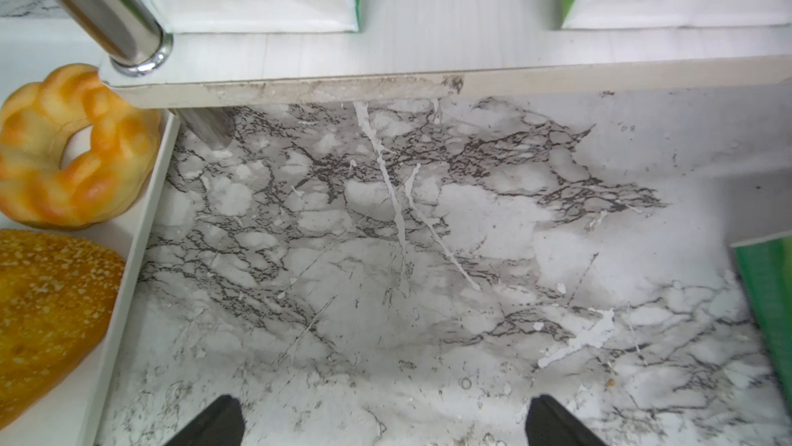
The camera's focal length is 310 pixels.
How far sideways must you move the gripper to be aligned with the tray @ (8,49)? Left: 0.273 meters
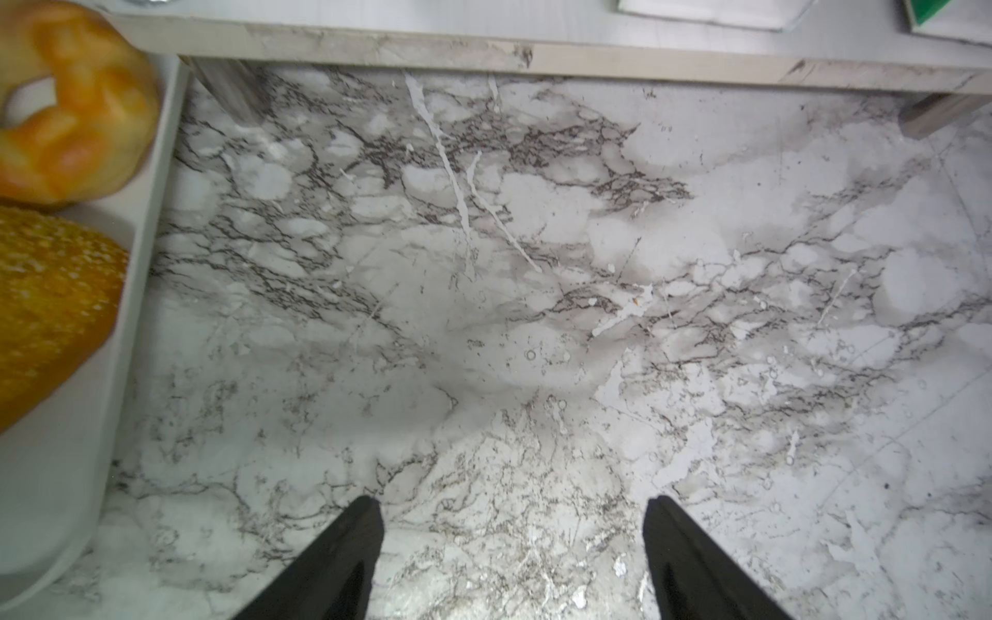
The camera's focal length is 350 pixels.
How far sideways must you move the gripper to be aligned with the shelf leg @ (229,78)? Left: 0.133 meters
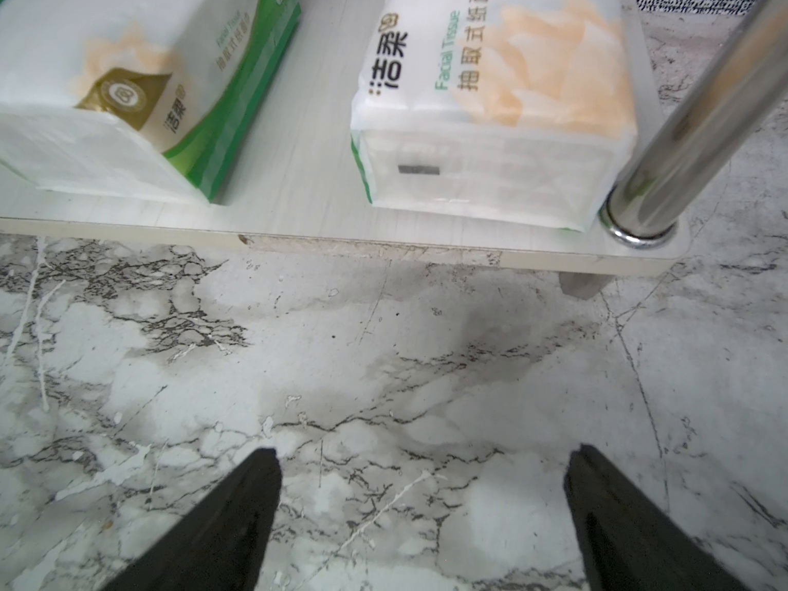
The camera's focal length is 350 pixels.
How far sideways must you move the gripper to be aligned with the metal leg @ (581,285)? Right: 0.085 meters
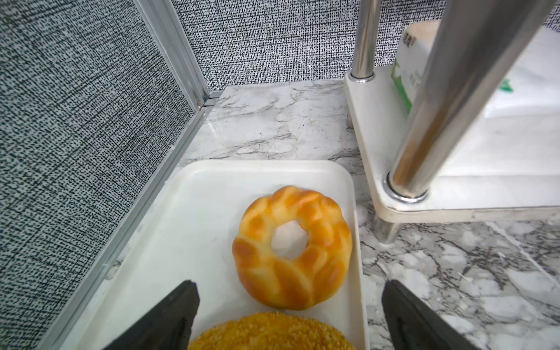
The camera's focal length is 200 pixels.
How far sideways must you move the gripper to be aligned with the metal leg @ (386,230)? Right: 0.084 meters
